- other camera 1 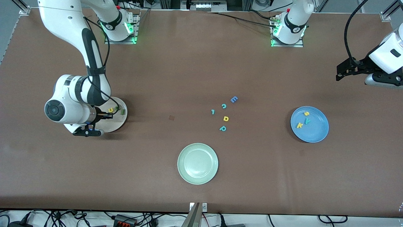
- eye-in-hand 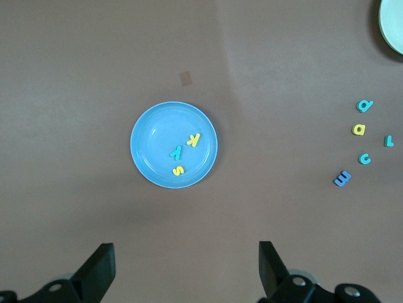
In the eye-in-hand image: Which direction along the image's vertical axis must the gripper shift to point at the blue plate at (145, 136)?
up
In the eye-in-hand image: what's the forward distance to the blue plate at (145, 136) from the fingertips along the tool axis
16.2 inches
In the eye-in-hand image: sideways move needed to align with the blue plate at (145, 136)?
4.9 inches left
